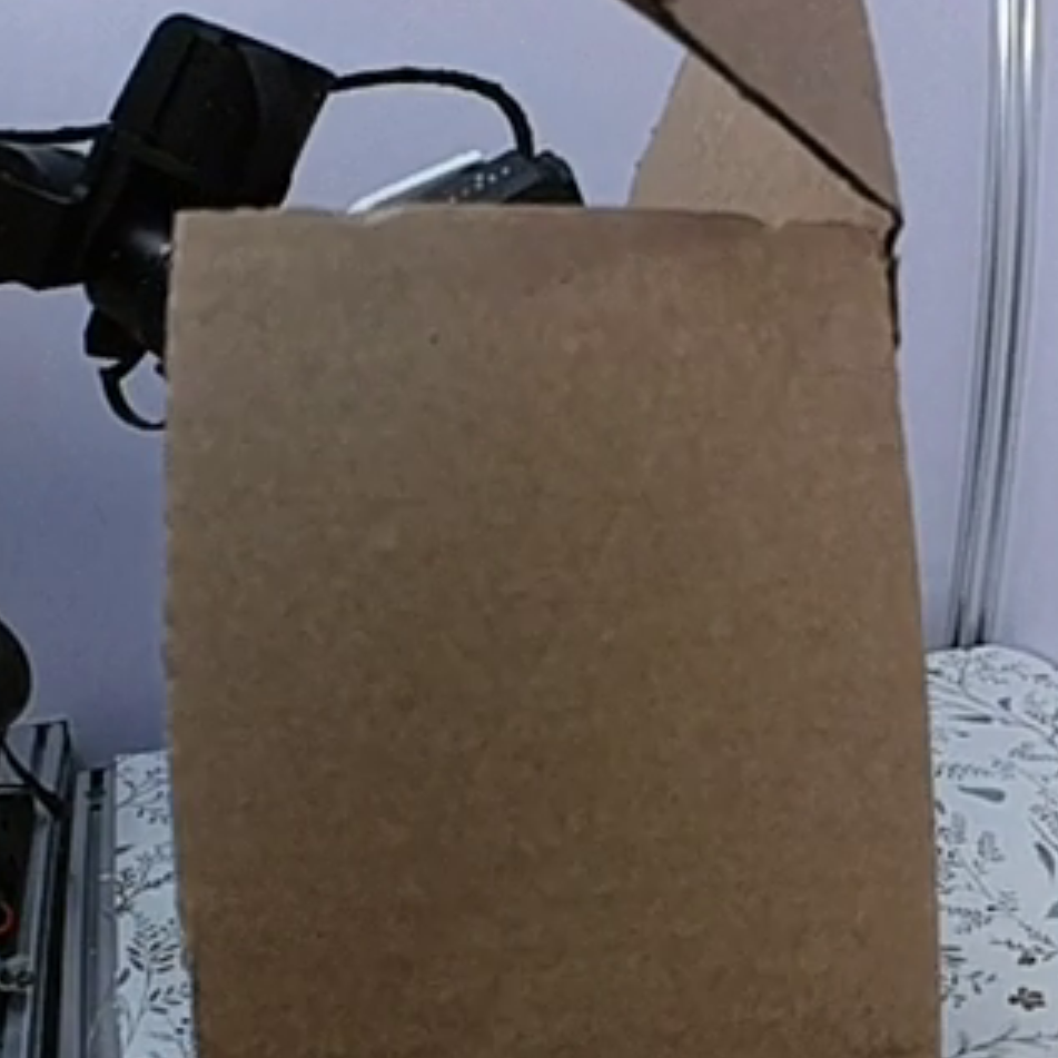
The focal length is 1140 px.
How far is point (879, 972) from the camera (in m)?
0.088
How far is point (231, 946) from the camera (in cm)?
8.1
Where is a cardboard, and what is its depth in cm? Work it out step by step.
Pixel: (549, 639)
Edge pixels: (170, 648), (917, 624)
Size in the image = sqrt((917 - 170)^2 + (648 - 624)^2) = 747 px
Physical size: about 6.0 cm
Depth = focal length * physical size / size in the image = 1140 * 6.0 / 747 = 9.2 cm
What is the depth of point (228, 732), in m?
0.083
